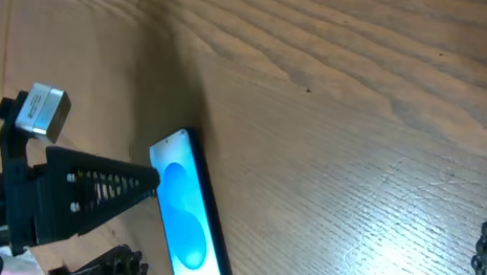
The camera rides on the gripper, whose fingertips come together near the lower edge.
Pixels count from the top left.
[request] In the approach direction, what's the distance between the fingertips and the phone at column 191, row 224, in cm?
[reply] ~18.0 cm
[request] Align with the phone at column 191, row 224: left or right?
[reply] left
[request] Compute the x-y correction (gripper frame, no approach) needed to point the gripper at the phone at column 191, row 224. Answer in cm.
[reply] left: 9.6 cm; down: 12.9 cm
